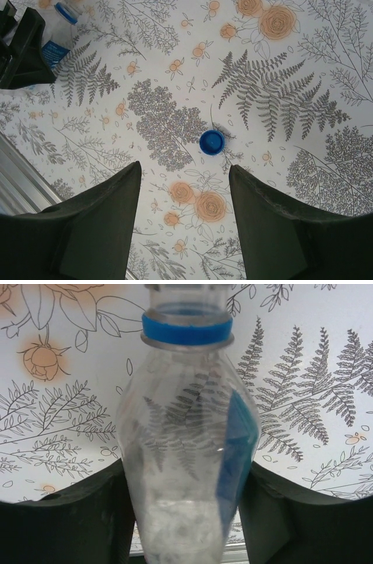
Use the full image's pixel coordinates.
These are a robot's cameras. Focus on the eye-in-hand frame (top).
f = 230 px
Measured along the approach axis, the fingertips are short of the blue cap at pixel (211, 142) by 10.0 centimeters.
In the photo, the blue cap at pixel (211, 142) is found to the right of the gripper.
